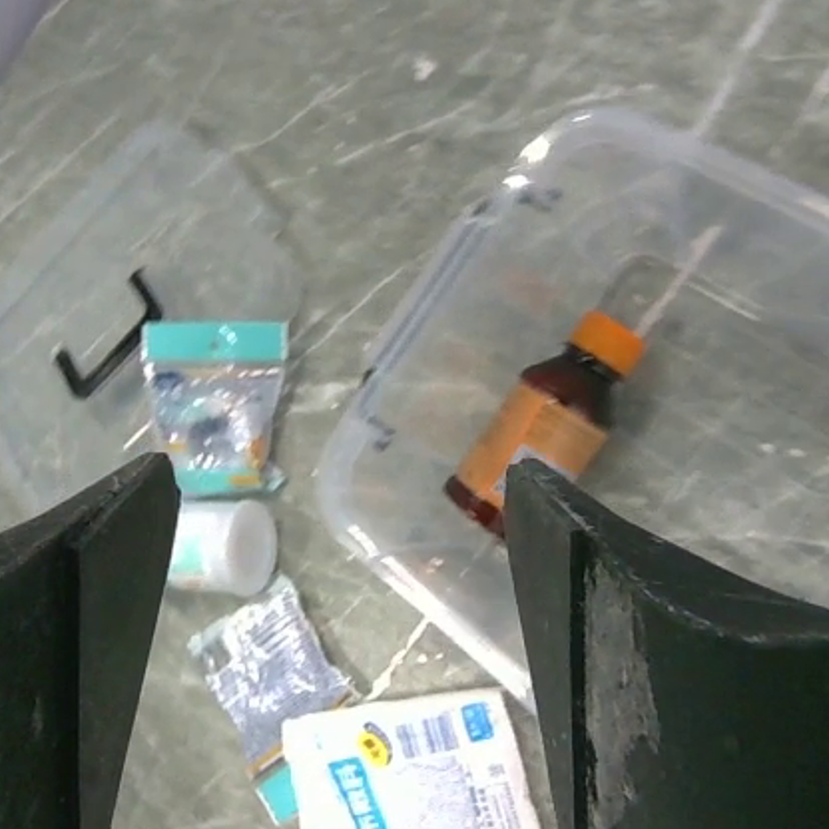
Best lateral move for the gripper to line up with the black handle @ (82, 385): left.
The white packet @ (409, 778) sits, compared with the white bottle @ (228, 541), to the right in the photo.
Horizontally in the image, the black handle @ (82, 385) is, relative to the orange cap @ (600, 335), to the left.
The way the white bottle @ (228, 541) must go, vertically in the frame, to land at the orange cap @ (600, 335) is up.
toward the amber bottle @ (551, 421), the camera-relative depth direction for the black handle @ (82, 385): closer
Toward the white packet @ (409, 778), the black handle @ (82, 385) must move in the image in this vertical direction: down.
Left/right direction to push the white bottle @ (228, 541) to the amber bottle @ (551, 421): right.
